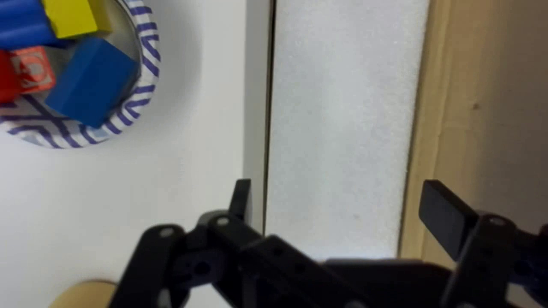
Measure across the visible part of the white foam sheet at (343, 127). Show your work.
True span ≈ 13.3 cm
Opposite edges: (271, 123), (411, 131)
Span in the image = √((411 − 271)² + (131 − 123)²) = 140 px
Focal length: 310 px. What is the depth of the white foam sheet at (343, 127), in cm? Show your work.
Distance from the camera = focal length × true span / span in the image = 310 × 13.3 / 140 = 29.4 cm
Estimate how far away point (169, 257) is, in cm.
9.5
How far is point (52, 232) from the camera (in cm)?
29.4
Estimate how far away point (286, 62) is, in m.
0.276
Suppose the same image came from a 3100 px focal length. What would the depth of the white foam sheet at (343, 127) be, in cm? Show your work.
Distance from the camera = focal length × true span / span in the image = 3100 × 13.3 / 140 = 294.5 cm
